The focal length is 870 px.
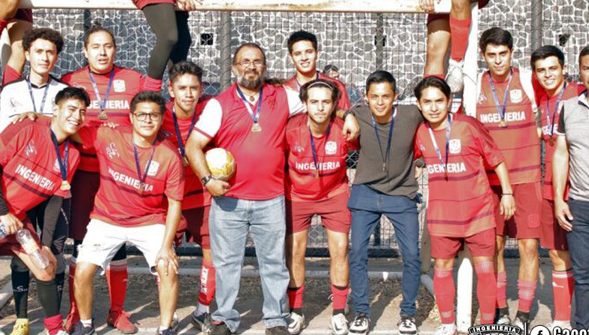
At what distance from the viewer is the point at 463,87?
638cm

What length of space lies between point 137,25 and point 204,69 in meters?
2.68

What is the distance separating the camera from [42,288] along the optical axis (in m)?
5.27

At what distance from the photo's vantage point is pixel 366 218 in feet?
19.1

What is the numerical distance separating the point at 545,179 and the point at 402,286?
1.22 meters

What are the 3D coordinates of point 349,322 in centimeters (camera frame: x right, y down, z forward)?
(38, 108, 621)

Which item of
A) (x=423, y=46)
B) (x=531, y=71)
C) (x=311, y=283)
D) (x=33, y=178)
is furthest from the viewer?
(x=423, y=46)

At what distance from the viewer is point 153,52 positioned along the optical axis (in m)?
6.23

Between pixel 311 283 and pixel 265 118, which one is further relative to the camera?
pixel 311 283

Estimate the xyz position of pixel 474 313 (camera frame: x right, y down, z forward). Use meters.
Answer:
(1.32, 1.07, 6.62)

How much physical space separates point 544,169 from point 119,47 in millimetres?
10017

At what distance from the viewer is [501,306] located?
6.08m

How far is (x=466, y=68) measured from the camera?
6.37m

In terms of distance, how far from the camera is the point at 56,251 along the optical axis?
5.56m

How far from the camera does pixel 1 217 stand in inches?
199

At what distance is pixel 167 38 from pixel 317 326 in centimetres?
228

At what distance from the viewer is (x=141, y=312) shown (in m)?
6.45

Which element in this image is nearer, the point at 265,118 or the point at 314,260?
the point at 265,118

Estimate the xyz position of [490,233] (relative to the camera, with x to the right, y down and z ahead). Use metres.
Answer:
(1.24, 0.41, 5.70)

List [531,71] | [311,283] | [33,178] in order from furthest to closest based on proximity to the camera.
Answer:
[311,283]
[531,71]
[33,178]

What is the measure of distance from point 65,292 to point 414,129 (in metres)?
3.00

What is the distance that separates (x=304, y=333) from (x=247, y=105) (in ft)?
5.17
